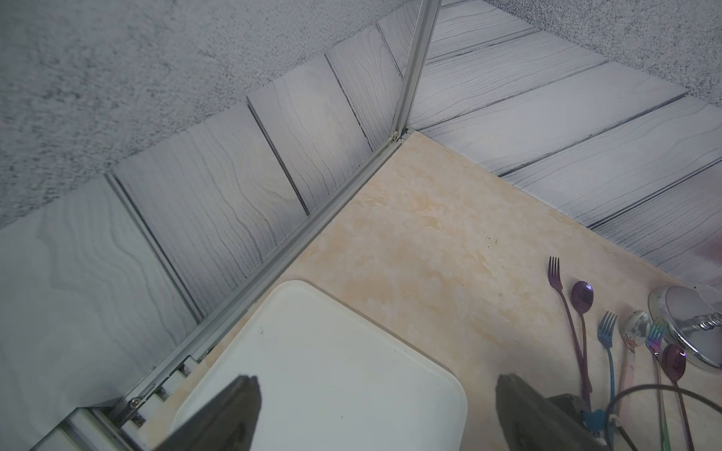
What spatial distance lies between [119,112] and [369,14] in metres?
0.348

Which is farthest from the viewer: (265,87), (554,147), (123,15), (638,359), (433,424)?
(554,147)

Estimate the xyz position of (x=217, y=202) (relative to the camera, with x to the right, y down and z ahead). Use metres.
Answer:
(-0.171, -0.033, 0.291)

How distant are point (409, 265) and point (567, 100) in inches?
16.63

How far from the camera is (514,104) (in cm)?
51.4

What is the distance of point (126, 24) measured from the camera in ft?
0.542

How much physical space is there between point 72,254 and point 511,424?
0.307 meters

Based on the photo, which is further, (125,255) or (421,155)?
(421,155)

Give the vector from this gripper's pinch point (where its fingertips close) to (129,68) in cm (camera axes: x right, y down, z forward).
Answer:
(-16.5, -15.8, 8.1)

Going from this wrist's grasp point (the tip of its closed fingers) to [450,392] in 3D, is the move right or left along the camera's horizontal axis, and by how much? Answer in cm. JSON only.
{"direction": "right", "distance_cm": 11.1}

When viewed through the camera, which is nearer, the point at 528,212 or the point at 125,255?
the point at 125,255

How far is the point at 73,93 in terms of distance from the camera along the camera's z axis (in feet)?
0.527

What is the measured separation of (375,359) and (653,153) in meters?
0.602

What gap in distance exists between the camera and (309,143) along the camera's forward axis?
384 millimetres

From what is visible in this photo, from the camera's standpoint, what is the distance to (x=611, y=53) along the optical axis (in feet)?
1.373

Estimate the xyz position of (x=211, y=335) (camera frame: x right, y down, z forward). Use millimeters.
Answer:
(-207, 129, 338)

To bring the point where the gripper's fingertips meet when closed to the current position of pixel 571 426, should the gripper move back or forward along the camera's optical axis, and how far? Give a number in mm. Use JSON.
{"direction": "back", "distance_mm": 31}

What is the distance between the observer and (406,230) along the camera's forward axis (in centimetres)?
44.8

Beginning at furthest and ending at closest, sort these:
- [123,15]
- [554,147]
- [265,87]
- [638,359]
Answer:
[554,147] → [638,359] → [265,87] → [123,15]

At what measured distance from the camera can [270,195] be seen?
36.0 centimetres

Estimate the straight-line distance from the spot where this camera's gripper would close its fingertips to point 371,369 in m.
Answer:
0.261

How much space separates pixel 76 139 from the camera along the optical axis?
17.1cm

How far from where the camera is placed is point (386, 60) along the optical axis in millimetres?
466

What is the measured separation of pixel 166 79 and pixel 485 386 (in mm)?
465

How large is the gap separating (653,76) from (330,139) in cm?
53.9

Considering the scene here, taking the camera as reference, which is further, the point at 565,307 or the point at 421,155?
the point at 421,155

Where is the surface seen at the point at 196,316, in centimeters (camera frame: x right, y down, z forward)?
(-22.6, 10.5, 33.7)
